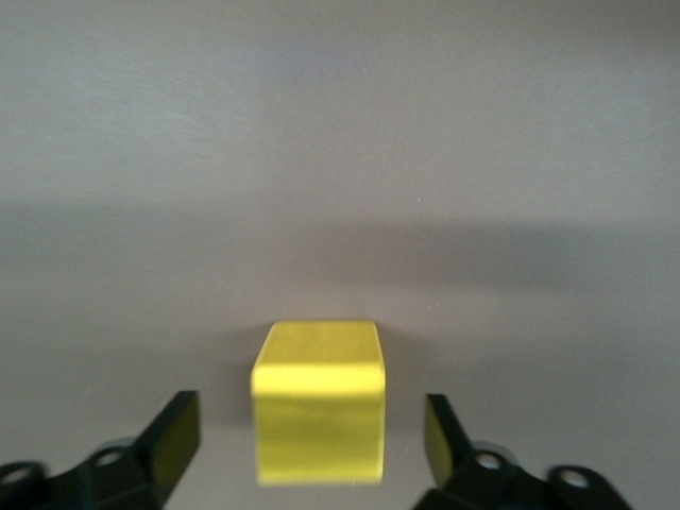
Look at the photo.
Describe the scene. A single block with rounded edges sits on a plain, smooth grey surface, between two black gripper fingers at the bottom of the view. Soft shadows fall across the surface, and nothing else is on it.
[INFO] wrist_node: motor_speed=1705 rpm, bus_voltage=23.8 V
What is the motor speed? The motor speed is 1705 rpm.
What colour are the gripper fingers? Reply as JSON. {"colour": "black"}
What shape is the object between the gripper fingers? It is a box-like block with rounded edges.
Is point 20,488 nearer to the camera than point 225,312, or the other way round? Point 20,488
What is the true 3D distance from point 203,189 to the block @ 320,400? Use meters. ~0.107 m
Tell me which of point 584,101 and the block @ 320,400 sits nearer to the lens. The block @ 320,400
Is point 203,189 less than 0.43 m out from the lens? Yes
